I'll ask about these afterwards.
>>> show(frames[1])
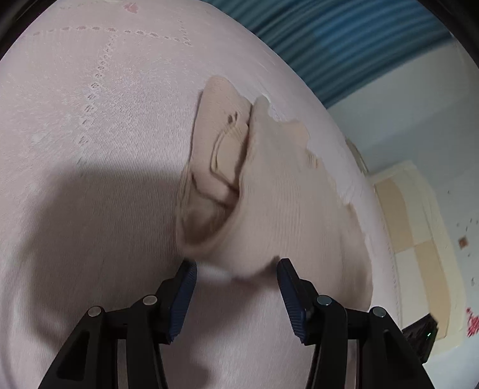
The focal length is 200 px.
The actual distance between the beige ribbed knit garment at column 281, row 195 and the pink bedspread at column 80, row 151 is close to 15.7 centimeters.
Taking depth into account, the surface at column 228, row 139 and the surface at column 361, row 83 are 223.7 centimeters apart.
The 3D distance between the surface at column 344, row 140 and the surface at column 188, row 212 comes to 138.6 centimeters.
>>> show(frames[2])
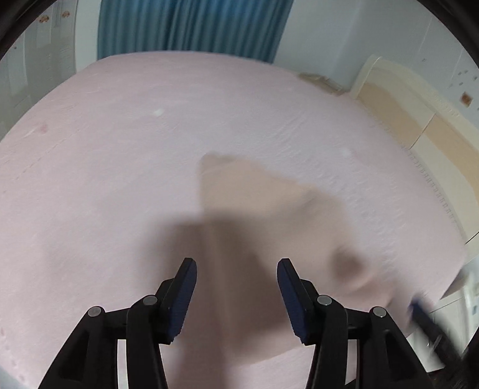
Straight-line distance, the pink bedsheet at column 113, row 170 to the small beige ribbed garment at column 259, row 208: 26.4 centimeters.
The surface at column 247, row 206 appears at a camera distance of 30.4 centimeters.
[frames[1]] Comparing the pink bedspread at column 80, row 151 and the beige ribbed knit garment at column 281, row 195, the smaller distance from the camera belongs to the pink bedspread.
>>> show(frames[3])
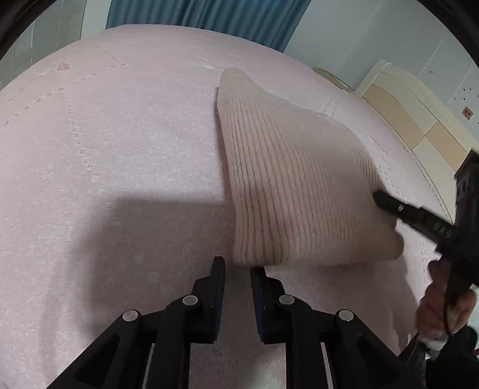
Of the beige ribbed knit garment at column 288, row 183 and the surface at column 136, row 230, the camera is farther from the beige ribbed knit garment at column 288, row 183.
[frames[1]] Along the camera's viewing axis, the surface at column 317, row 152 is 46.2 centimeters out.
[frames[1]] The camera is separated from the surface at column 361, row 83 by 157.0 centimeters.
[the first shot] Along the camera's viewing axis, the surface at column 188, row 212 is 12.6 centimeters out.
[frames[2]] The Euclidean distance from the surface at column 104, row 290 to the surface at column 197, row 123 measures 39.8 centimeters.
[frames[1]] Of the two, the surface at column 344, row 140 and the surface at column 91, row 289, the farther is the surface at column 344, row 140.
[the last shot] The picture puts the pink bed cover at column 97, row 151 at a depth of 15.4 centimeters.
